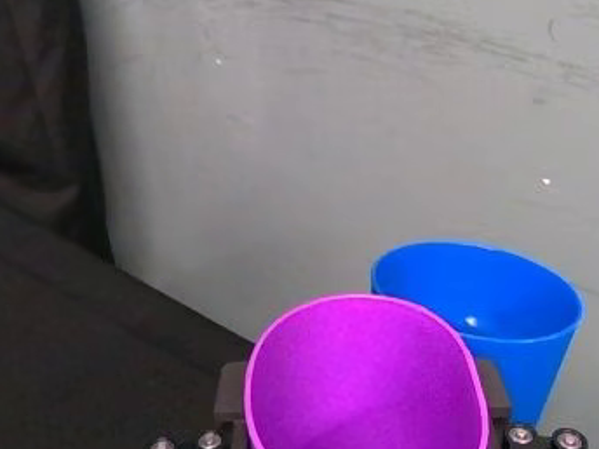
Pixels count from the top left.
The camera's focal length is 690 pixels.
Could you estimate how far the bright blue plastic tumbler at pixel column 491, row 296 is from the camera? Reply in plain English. The bright blue plastic tumbler at pixel column 491, row 296 sits about 320 mm away.
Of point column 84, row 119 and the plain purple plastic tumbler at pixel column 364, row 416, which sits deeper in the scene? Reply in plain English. Point column 84, row 119 is farther.
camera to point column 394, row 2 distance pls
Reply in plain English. Close to 596 mm.
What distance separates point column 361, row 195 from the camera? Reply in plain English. Around 720 mm.
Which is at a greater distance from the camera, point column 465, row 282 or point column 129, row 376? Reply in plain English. point column 129, row 376
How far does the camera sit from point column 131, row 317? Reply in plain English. About 492 mm.
